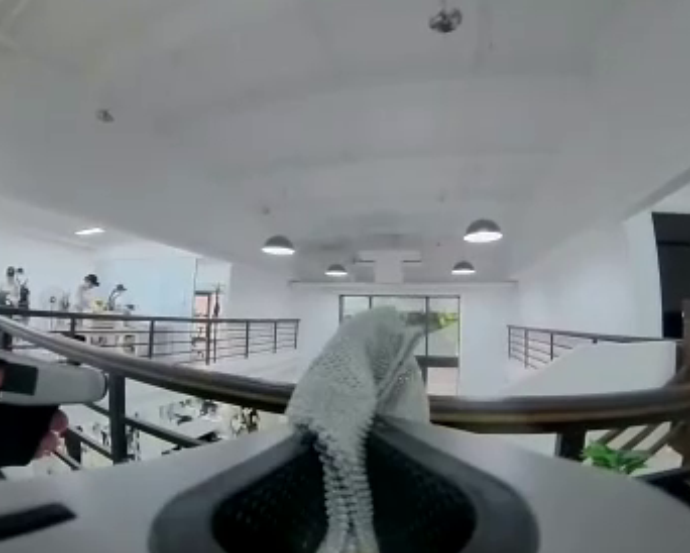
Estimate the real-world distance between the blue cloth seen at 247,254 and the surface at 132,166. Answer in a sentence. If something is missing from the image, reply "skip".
skip
